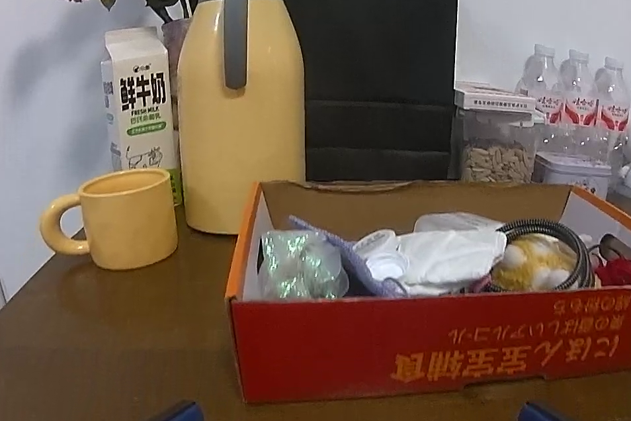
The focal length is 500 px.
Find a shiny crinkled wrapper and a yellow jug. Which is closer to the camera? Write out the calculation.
Shiny crinkled wrapper: pixel (299, 267), depth ≈ 30.6 cm
Yellow jug: pixel (238, 104), depth ≈ 44.7 cm
Comparison: 30.6 < 44.7
Closer: shiny crinkled wrapper
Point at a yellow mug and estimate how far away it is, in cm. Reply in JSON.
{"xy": [126, 229], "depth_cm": 41.8}
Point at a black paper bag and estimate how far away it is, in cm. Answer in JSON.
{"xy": [377, 66], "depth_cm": 57.9}
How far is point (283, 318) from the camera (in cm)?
25.0
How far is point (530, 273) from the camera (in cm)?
35.0
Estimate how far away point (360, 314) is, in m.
0.253
